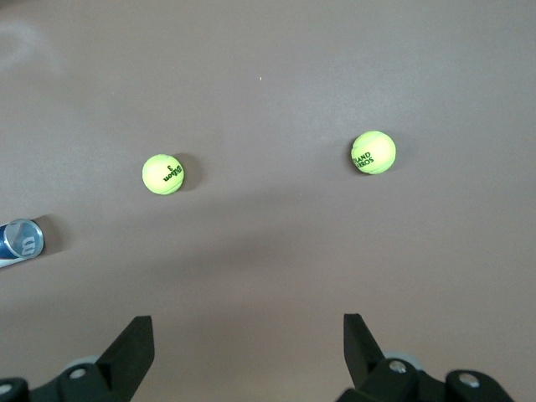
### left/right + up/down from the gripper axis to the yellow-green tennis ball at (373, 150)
6.7 inches to the right / 3.9 inches up.

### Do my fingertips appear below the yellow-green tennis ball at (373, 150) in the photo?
Yes.

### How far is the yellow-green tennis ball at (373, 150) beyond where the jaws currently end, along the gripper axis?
13.4 inches.

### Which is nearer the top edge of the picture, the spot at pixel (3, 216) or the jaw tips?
The spot at pixel (3, 216).

